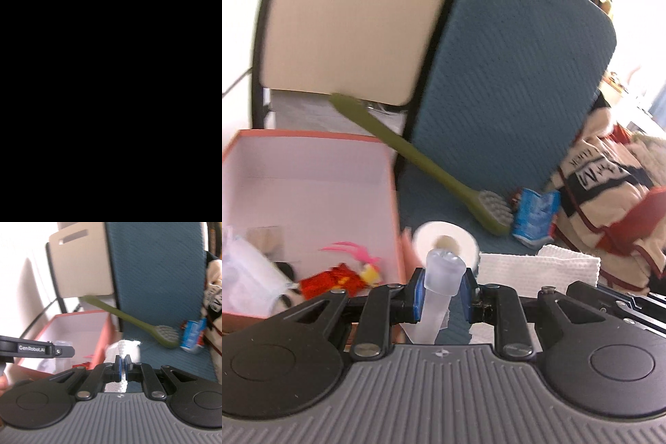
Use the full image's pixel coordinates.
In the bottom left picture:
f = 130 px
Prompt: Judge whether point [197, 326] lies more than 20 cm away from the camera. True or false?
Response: true

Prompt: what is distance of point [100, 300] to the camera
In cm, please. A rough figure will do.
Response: about 52 cm

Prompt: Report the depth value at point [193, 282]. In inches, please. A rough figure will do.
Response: about 14 in

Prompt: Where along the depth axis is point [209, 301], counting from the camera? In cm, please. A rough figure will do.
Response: about 35 cm

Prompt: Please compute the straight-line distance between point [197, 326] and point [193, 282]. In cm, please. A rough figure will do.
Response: about 18 cm

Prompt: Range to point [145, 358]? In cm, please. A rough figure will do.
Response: about 44 cm

